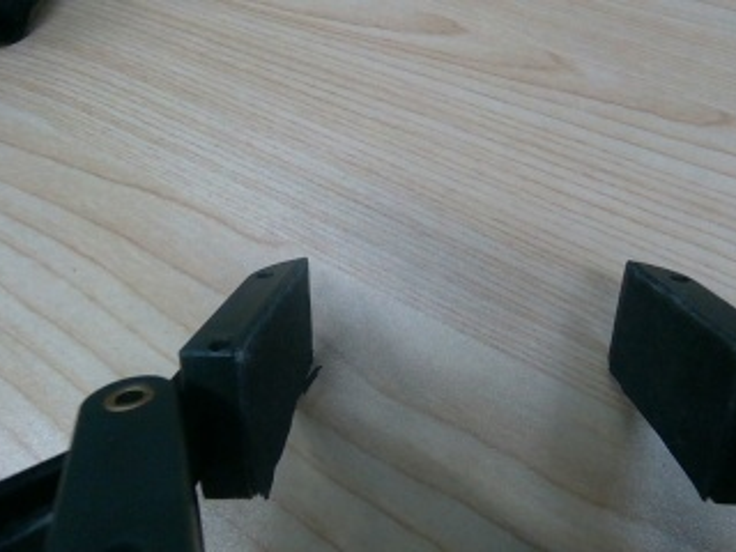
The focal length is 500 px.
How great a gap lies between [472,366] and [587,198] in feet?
0.176

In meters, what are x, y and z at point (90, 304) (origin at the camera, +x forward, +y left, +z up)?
(0.119, 0.062, -0.007)

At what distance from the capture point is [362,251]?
0.119 m

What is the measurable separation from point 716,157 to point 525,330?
0.244 feet

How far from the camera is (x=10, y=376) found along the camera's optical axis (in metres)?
0.112

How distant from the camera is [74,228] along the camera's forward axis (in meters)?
0.130

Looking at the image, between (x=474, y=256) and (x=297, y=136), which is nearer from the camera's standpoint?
(x=474, y=256)

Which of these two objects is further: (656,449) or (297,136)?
(297,136)

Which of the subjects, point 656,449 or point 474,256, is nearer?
point 656,449

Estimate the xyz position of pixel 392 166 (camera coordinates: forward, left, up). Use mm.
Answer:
(131, -7, 29)

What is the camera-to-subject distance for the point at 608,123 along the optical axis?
0.133m

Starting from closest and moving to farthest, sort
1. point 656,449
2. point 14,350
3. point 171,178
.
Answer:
point 656,449
point 14,350
point 171,178

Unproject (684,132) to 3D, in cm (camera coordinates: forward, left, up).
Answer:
(12.9, -8.6, 3.9)

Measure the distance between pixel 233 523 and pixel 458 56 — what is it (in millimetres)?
136

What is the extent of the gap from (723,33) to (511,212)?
0.332 ft

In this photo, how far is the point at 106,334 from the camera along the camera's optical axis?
0.375ft

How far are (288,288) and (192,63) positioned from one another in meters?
0.110

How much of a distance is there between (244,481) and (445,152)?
3.75 inches

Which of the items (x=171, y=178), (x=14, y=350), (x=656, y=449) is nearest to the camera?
(x=656, y=449)

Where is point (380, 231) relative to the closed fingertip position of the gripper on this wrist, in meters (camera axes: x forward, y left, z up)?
(0.011, 0.016, 0.017)

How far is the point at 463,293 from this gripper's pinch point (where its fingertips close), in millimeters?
4

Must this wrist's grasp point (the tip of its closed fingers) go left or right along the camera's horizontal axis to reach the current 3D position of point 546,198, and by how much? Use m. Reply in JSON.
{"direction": "right", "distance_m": 0.026}

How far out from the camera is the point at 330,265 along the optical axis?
118mm

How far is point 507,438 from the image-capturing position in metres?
0.095

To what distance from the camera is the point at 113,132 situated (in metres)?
0.146

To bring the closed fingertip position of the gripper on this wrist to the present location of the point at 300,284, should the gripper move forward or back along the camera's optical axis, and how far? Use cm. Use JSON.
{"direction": "back", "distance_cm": 2.3}

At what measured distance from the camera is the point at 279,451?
0.076 meters
